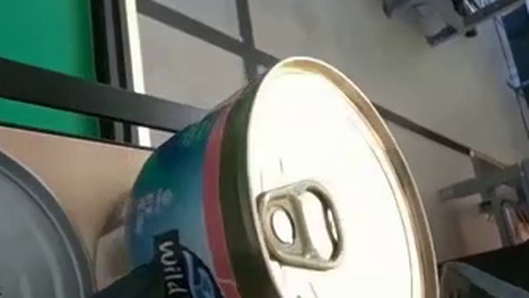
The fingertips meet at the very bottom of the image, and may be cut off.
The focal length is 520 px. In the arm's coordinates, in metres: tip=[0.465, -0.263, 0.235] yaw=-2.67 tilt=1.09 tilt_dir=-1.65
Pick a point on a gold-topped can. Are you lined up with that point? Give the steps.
Gold-topped can: pixel (307, 238)
Going straight down, the gripper lands at: (299, 295)
Gap right in the picture ≈ 0.003 m
Gap up in the picture ≈ 0.015 m
Picture right, in the arm's axes = (cos(yaw), sin(yaw)) = (cos(-2.67), sin(-2.67)) = (-0.891, -0.454)
Picture up, in the arm's axes = (-sin(yaw), cos(yaw)) = (0.454, -0.891)
Move = gap right × picture right + gap up × picture up = 0.003 × (-0.891, -0.454) + 0.015 × (0.454, -0.891) = (0.004, -0.015) m
Target = tip + move = (0.465, -0.263) + (0.004, -0.015) = (0.469, -0.278) m
Distance to move = √(0.004² + (-0.015)²) = 0.016 m
Lined up (within 0.02 m)? 0.016 < 0.02, so yes
